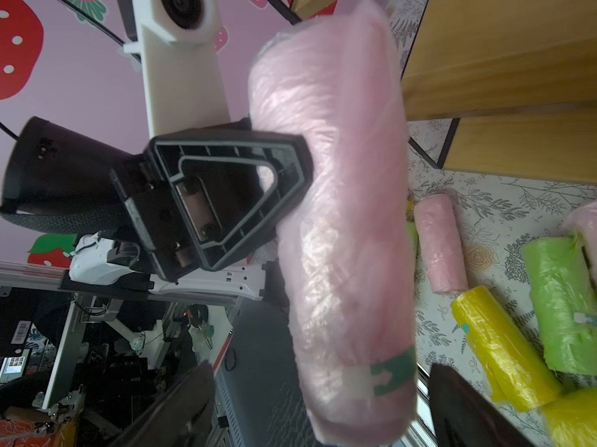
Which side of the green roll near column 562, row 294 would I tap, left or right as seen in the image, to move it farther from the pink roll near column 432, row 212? Left.
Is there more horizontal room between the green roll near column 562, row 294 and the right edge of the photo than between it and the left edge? No.
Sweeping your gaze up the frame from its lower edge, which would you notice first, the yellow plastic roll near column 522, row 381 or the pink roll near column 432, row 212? The yellow plastic roll.
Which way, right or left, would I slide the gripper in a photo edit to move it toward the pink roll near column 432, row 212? Right.
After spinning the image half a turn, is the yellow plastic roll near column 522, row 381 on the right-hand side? No.
